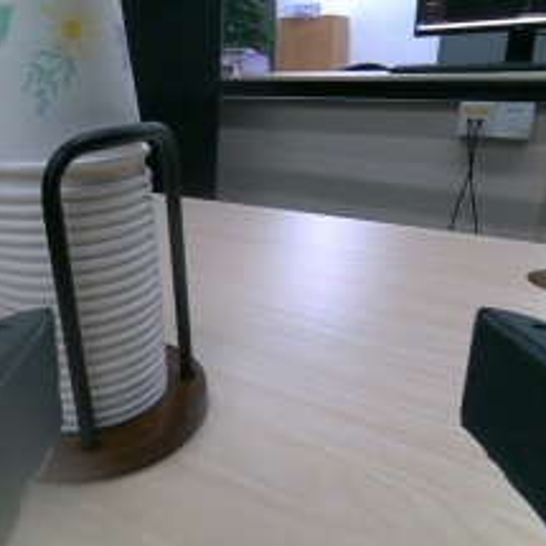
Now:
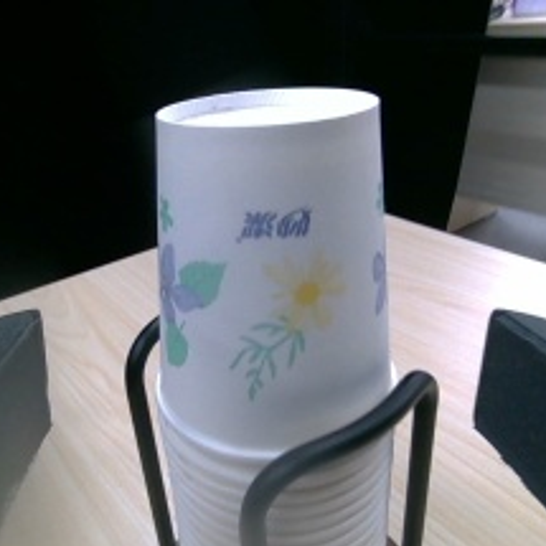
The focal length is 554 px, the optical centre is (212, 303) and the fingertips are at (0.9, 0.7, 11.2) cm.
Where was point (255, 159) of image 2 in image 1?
out of view
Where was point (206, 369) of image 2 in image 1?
[4, 96]
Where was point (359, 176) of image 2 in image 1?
out of view
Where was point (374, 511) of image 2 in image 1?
[145, 243]
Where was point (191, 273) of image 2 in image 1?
out of view
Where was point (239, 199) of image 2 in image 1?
out of view
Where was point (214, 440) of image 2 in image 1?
[14, 161]
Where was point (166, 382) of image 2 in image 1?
out of view
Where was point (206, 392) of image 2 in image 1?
[5, 118]
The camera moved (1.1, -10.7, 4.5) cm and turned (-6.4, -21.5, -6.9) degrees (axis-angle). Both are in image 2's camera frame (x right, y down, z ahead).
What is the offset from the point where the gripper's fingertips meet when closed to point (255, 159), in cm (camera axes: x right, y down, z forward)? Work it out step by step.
Match in image 1: out of view, so can't triangulate
Depth by eye ~ 11.3 cm
Right of the camera = (x - centre x) * depth / focal length = (255 - 212) * 11.3 / 554 = 0.9 cm
Down from the camera = (y - centre y) * depth / focal length = (159 - 303) * 11.3 / 554 = -2.9 cm
Offset = (right, down, depth) - fingertips = (0.9, -2.9, 11.3) - (0.9, 0.7, 11.2) = (0.0, -3.6, 0.1) cm
Between the fingers? no
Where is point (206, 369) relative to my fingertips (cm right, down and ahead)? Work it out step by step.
Match in image 1: (4, 96)
Lens distortion: small
Without the rotation = (4, 96) rotated by (6.4, 21.5, 6.9) degrees = (245, 25)
Disparity in y = 25 - 369 = -344 px
Pixels from centre = 25 - 303 = -278 px
Depth = (focal length * move down - pixels from centre * move ahead) / disparity = (554 * (-10.7) - (-278) * 4.5) / (-344) = (-5927.8 - (-1251)) / (-344) = -4676.8 / (-344) = 13.6 cm
Right of the camera = (x - centre x) * depth / focal length = (206 - 212) * 13.6 / 554 = -0.1 cm
Down from the camera = (y - centre y) * depth / focal length = (369 - 303) * 13.6 / 554 = 1.6 cm
Offset = (right, down, depth) - fingertips = (-0.1, 1.6, 13.6) - (0.9, 0.7, 11.2) = (-1.0, 0.9, 2.4) cm
Between the fingers? no
